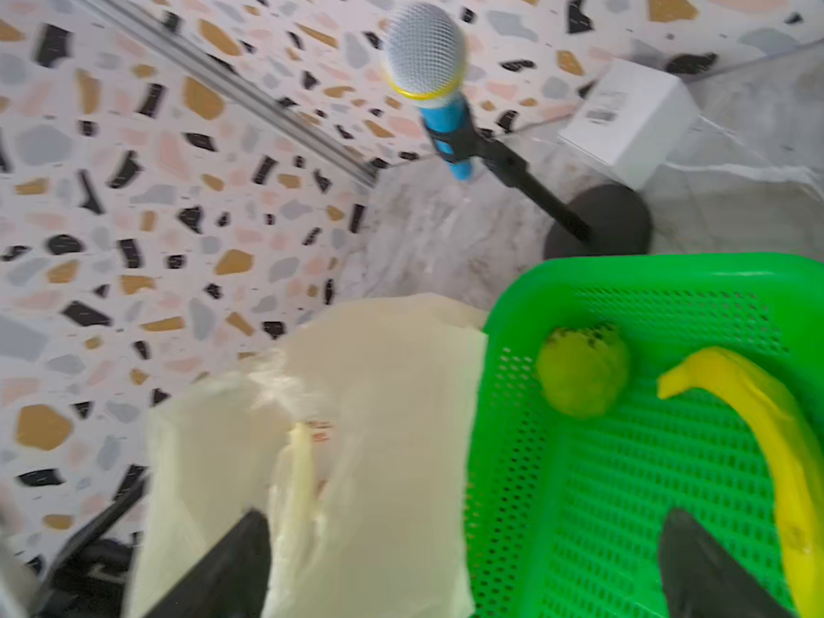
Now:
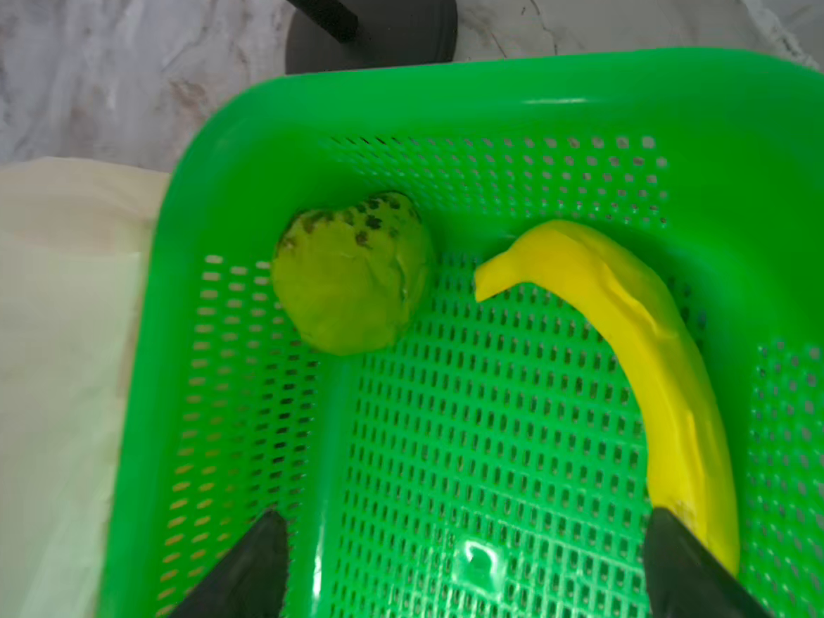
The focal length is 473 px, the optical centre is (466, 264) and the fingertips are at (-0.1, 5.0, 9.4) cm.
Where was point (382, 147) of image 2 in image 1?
[608, 296]
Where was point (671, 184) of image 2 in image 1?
[784, 328]
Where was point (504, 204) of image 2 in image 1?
[680, 334]
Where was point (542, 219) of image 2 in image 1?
[705, 345]
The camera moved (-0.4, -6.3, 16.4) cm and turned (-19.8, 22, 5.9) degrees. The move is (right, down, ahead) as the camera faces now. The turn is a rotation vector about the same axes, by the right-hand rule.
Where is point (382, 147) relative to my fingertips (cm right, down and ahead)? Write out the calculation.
Same point in image 1: (608, 296)
Lens distortion: small
Corrected for the turn = (608, 296) rotated by (19.8, -22, -5.9) degrees = (416, 124)
Shift in x = 416 − 382 = 34 px
Pixels from centre = 416 − 466 = -50 px
Depth = (focal length × move right − pixels from centre × move ahead) / shift = (473 × (-0.4) − (-50) × 16.4) / 34 = (-189.2 − (-820)) / 34 = 630.8 / 34 = 18.6 cm
Right of the camera ≈ -3.3 cm
Down from the camera ≈ -4.3 cm
From the fingertips = (right, down, depth) − fingertips = (-3.3, -4.3, 18.6) − (-0.1, 5.0, 9.4) = (-3.2, -9.3, 9.2) cm
Between the fingers? no
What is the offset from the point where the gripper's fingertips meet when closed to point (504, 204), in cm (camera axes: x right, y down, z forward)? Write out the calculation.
Same point in image 1: (680, 334)
Lens distortion: small, but non-square pixels can throw off triangulation
Estimated depth ≈ 21.0 cm
Right of the camera ≈ 1.7 cm
Down from the camera ≈ -2.5 cm
From the fingertips = (right, down, depth) − fingertips = (1.7, -2.5, 21.0) − (-0.1, 5.0, 9.4) = (1.8, -7.5, 11.6) cm
Between the fingers? no
